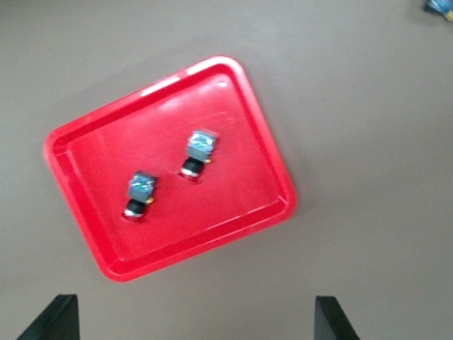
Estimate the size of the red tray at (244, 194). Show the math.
Real span ~ 32.6 cm
Edge pixels: (73, 213), (268, 130)
Span in pixels = sqrt((268 - 73)**2 + (213 - 130)**2) = 212 px
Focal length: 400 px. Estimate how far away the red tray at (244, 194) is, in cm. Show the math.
Distance = focal length * real span / span in pixels = 400 * 32.6 / 212 = 61.5 cm
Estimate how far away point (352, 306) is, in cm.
64.6
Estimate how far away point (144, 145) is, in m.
0.632
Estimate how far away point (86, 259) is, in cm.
67.5
